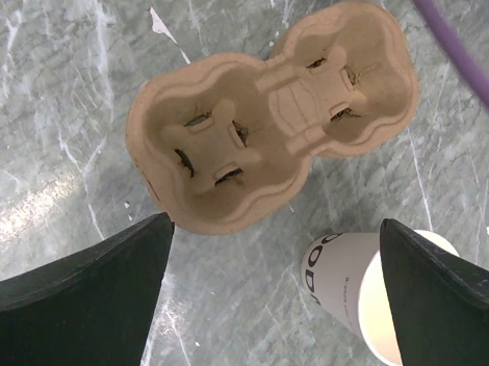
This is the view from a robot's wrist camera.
Distance from the end of the fingers to the brown two-cup tray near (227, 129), please. Answer in meters. Tell me briefly.

My estimate: 0.161 m.

Would the gripper have to move left or right to meet the cup near (340, 266)? Tell me briefly.

Right!

Teleop check — nudging the hand 0.1 m forward, would it still be short of the cup near (340, 266)?

Nope

